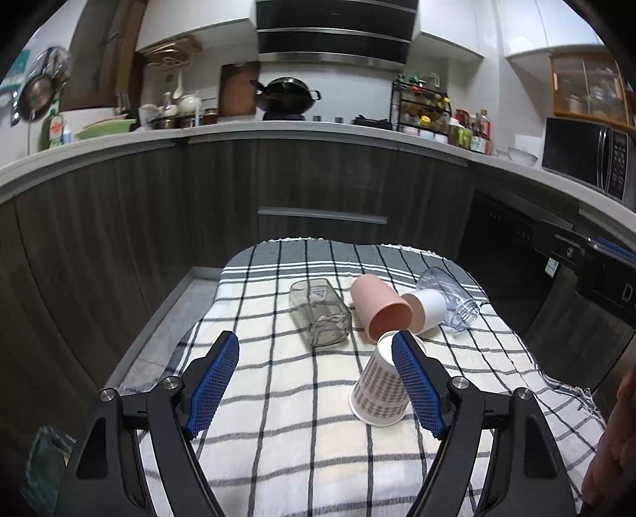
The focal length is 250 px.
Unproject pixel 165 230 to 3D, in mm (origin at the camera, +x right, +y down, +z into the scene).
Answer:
(-656, -173, 925)

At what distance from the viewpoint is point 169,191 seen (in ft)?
2.961

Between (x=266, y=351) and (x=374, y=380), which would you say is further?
(x=266, y=351)

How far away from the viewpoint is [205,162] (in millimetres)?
952

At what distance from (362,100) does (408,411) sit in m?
1.589

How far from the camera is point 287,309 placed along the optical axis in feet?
1.305

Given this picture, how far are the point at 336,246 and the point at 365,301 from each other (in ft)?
0.977

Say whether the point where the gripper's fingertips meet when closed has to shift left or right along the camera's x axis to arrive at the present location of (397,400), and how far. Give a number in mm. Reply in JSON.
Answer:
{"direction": "right", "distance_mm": 82}

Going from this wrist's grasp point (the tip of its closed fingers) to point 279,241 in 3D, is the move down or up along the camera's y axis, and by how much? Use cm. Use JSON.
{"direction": "up", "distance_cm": 10.8}

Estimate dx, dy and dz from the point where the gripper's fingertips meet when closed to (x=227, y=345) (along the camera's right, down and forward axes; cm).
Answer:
(-3.7, -0.2, -3.3)

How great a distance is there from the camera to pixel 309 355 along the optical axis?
0.316m

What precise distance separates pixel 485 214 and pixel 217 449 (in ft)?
3.729

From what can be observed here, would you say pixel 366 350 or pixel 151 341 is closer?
pixel 366 350

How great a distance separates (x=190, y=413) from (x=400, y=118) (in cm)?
152.0

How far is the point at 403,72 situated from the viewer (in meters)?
1.067

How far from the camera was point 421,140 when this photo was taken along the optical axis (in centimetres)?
84.8

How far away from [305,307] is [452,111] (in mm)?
1552

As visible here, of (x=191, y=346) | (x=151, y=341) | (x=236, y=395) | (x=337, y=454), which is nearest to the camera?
(x=337, y=454)

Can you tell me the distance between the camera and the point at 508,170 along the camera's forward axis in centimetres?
63.0

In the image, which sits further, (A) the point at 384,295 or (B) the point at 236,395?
(A) the point at 384,295

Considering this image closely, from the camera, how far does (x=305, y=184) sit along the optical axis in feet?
3.288

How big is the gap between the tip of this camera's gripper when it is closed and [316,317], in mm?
181

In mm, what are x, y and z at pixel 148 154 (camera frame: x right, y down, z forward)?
(-634, -441, 696)

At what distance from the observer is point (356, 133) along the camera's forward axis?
0.858 metres

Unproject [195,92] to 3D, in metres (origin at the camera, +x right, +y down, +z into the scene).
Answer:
(-0.775, -1.152, 1.133)

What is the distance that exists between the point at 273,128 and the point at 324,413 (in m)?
0.980

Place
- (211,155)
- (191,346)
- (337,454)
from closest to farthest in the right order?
(337,454) < (191,346) < (211,155)
